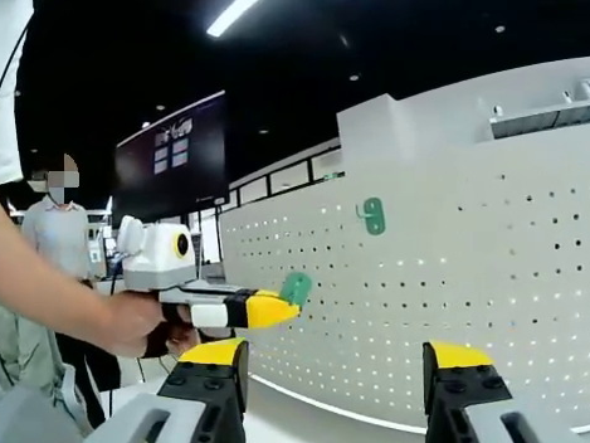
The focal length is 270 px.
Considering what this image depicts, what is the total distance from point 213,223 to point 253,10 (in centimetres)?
439.1

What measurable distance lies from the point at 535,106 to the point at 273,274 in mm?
2828

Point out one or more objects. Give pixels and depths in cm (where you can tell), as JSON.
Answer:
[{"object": "pegboard", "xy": [479, 274], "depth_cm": 22.2}, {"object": "fixed hook", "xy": [372, 215], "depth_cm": 31.2}, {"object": "person", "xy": [54, 230]}]

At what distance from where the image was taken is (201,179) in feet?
2.38

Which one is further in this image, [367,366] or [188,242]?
[367,366]

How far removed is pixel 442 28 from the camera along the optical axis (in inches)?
64.48

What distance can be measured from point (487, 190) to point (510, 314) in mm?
134

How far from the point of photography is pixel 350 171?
116.69 inches

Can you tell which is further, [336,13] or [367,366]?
[336,13]

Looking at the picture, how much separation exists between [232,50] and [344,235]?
247.9cm

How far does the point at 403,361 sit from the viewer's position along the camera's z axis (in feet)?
0.93

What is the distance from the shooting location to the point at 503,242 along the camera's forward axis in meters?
0.20

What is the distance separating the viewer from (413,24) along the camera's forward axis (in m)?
1.69

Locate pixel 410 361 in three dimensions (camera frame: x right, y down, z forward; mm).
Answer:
(139, 177, 277)

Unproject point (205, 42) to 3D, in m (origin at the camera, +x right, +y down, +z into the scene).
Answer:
(-0.858, -1.581, 1.897)

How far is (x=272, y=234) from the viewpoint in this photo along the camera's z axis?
0.44m

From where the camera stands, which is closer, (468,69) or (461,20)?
(461,20)

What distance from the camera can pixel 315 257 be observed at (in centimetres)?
38.0
